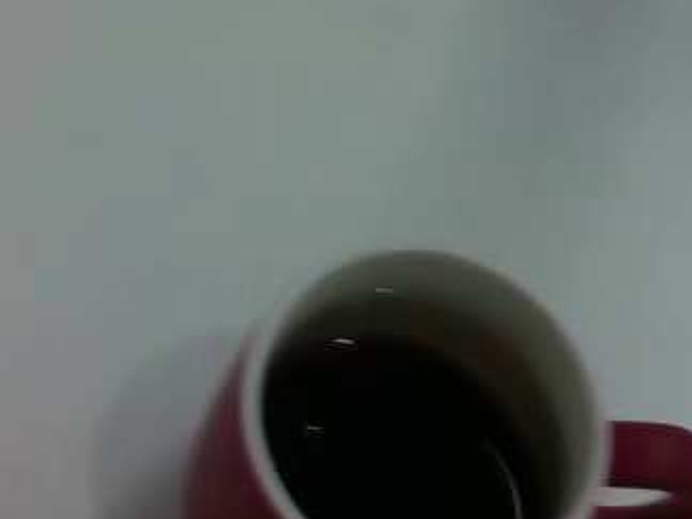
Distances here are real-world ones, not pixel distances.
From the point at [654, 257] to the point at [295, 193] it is 0.115 meters.
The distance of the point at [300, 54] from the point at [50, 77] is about 0.083 meters.
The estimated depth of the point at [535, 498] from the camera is 0.322 meters.
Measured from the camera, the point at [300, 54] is 0.430 meters away.
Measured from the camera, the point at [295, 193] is 0.402 meters away.
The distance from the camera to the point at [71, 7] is 0.423 meters.
